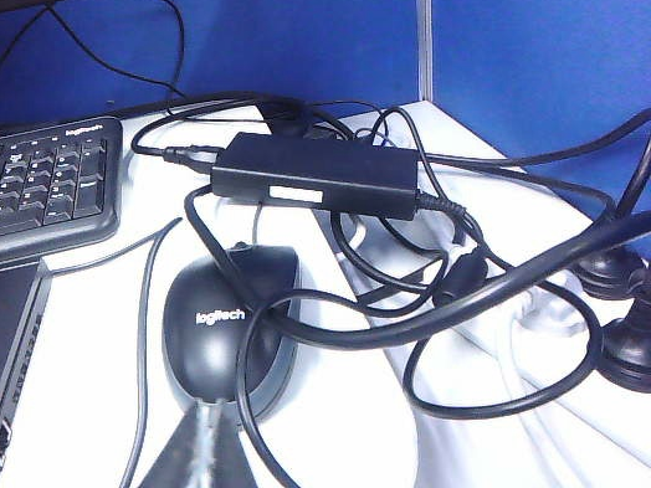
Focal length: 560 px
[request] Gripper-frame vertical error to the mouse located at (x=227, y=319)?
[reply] 8.4 centimeters down
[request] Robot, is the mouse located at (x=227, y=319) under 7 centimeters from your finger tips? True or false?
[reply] false
